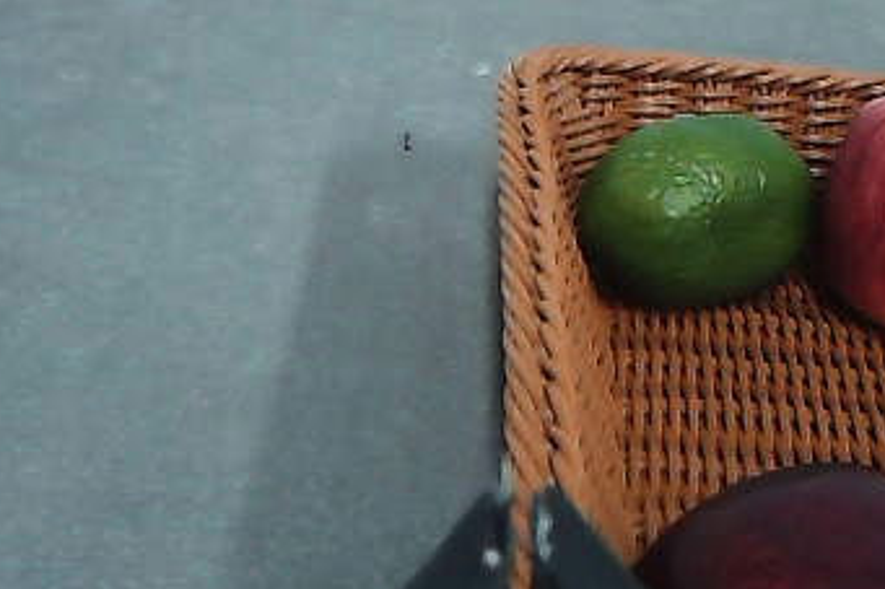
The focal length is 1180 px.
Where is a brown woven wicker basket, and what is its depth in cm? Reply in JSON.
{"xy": [639, 411], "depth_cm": 32.5}
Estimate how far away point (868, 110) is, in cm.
36.4
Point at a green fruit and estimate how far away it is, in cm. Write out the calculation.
Pixel: (696, 206)
Opposite edges: (580, 210), (811, 210)
Apparent span = 811 - 580 = 231 px
Actual span ≈ 7.1 cm
Depth = focal length · actual span / apparent span = 1180 · 7.1 / 231 = 36.3 cm
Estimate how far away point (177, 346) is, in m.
0.344
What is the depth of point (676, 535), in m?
0.224
